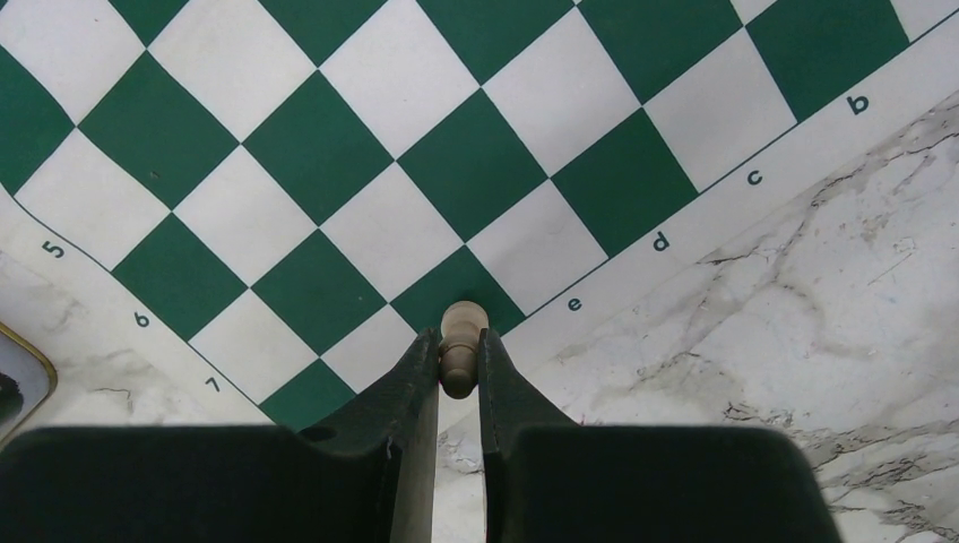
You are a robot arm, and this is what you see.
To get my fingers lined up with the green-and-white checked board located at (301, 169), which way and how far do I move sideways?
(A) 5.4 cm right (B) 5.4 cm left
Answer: B
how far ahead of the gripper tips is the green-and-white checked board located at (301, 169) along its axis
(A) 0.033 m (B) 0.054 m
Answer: B
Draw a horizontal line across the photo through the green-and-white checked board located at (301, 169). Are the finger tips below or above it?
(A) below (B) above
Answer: A
